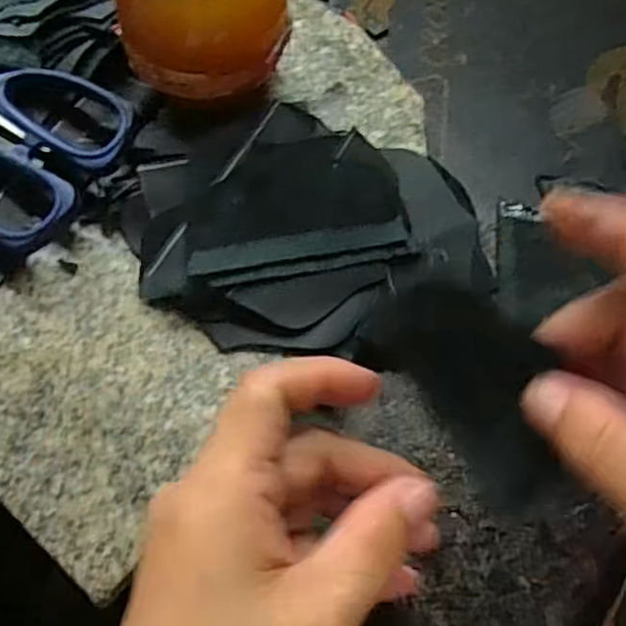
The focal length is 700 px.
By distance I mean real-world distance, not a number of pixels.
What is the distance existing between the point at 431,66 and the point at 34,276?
234 mm

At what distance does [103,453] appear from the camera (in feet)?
0.86

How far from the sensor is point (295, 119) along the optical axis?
0.971ft

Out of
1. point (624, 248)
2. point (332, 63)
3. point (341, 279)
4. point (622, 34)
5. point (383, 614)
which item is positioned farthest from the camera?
point (622, 34)

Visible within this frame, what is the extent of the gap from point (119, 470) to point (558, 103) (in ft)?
0.93

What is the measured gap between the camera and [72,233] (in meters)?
0.30

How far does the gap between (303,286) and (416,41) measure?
18.1 centimetres

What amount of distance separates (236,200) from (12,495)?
0.460ft

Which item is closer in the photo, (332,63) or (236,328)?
(236,328)

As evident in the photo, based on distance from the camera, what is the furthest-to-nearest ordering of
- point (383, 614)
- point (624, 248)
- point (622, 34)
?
point (622, 34), point (383, 614), point (624, 248)

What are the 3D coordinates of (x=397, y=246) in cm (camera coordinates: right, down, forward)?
(3.6, -2.9, 29.8)

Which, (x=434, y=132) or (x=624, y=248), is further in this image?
(x=434, y=132)

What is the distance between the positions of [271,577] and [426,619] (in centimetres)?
10.4

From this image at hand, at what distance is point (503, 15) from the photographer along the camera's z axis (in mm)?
393

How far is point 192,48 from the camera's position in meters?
0.28

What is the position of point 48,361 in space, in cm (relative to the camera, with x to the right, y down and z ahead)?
(-10.6, 1.9, 27.5)

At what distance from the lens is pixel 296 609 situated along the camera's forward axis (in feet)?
0.61

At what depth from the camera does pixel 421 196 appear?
0.31m

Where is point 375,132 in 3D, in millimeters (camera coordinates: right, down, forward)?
(30, -86, 328)

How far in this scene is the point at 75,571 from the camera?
0.811 ft

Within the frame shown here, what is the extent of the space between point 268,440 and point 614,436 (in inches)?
3.81

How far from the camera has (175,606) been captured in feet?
0.60

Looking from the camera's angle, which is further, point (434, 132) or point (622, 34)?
point (622, 34)
